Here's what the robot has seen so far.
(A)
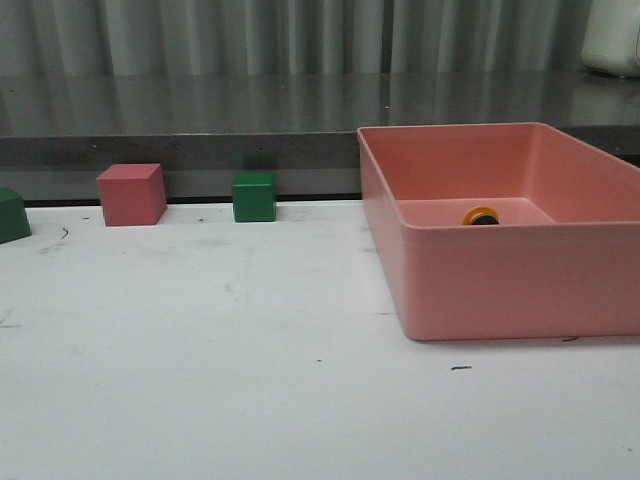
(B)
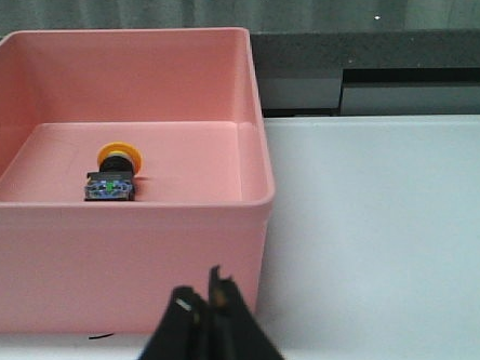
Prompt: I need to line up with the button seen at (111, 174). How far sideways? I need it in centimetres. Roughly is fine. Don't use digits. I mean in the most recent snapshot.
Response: Left by seven centimetres.

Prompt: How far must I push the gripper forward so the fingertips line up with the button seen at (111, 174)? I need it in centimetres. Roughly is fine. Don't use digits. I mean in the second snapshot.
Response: Thirty centimetres.

